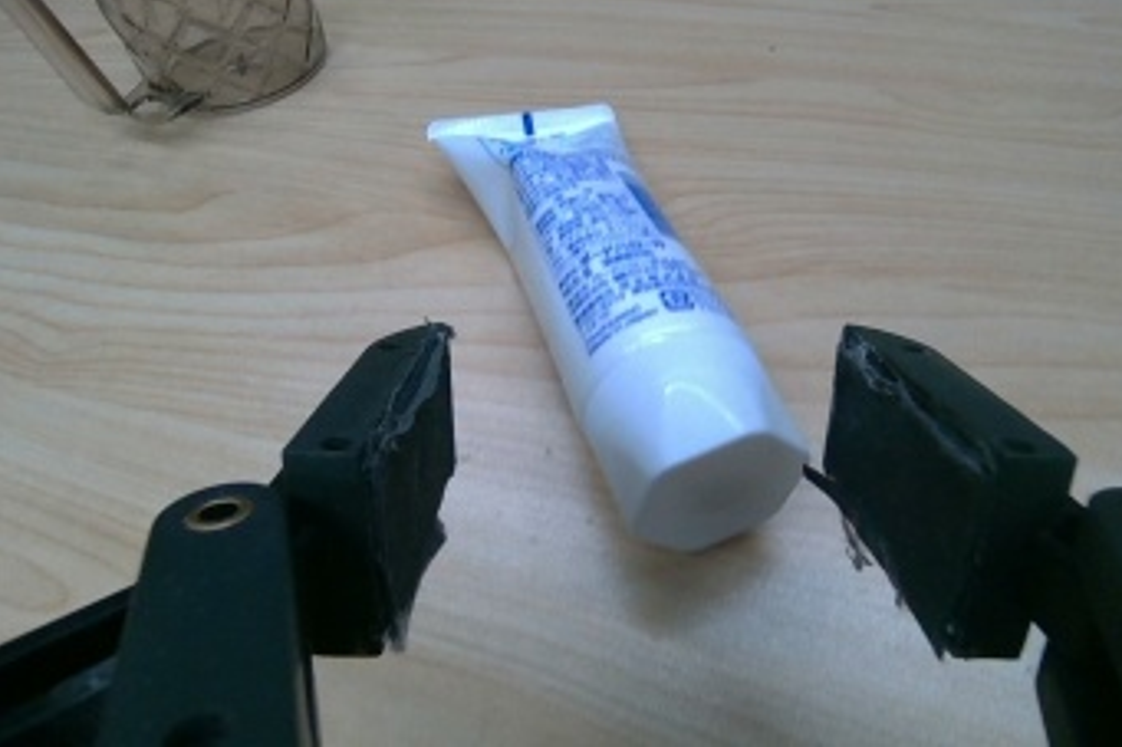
**Question:** Please work out how wide the white toothpaste tube is. Reply in plain English.
**Answer:** Side to side, the width of the white toothpaste tube is about 0.036m.

**Question:** Compare the depth of the white toothpaste tube and the mug; which is closer to the camera? Reply in plain English.
**Answer:** When the white toothpaste tube and the mug are compared by distance to the camera, the closer is the white toothpaste tube.

